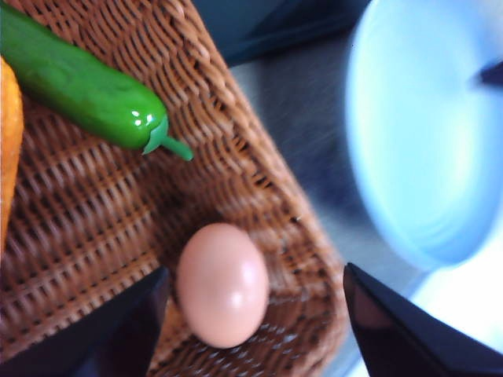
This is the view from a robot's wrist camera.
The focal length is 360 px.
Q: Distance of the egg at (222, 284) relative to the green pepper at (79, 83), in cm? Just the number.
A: 10.8
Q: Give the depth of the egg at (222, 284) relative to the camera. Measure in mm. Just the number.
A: 161
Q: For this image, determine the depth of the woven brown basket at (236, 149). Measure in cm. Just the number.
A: 17.6
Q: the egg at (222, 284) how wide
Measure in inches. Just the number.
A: 1.8
